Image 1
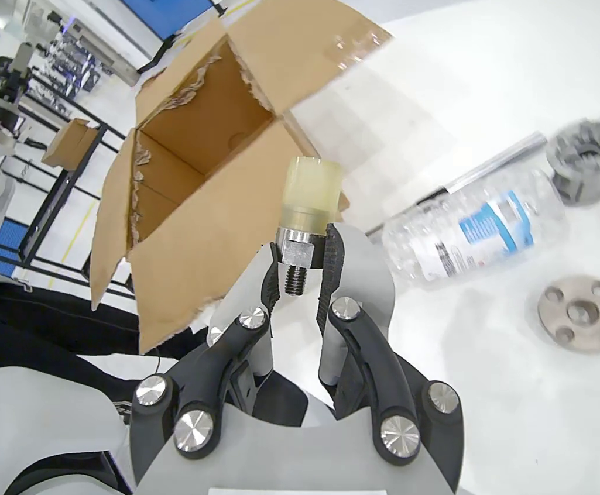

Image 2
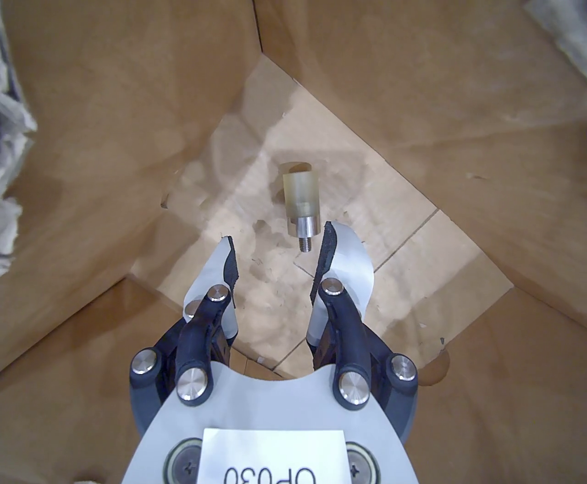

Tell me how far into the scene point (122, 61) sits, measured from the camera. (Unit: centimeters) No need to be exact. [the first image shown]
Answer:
I'd estimate 390 cm.
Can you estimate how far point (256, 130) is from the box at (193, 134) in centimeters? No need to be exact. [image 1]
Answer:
12 cm
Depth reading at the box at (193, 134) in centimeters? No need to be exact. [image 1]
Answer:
Roughly 53 cm.
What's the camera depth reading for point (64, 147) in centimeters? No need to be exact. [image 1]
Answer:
That's 126 cm.
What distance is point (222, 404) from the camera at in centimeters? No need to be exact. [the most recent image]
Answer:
Maybe 9 cm.
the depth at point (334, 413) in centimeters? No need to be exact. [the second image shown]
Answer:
Estimated at 9 cm.
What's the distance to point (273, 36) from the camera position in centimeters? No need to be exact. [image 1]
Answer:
Its depth is about 34 cm.
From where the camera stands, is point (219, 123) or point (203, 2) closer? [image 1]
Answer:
Point (219, 123) sits closer.
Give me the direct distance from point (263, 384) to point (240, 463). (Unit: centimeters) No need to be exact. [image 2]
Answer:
It's about 3 cm.
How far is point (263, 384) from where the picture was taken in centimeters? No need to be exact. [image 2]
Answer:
Approximately 9 cm.
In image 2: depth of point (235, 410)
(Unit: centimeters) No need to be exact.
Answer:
Looks like 9 cm.
